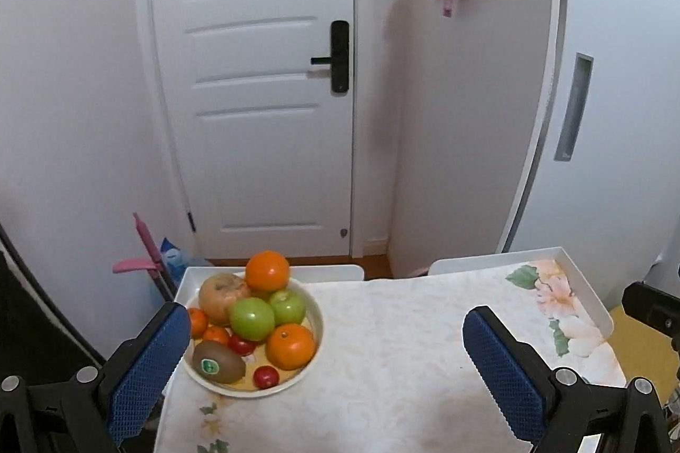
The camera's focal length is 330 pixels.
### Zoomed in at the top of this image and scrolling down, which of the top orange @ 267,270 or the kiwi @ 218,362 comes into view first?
The top orange

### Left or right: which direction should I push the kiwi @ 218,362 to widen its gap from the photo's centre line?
Left

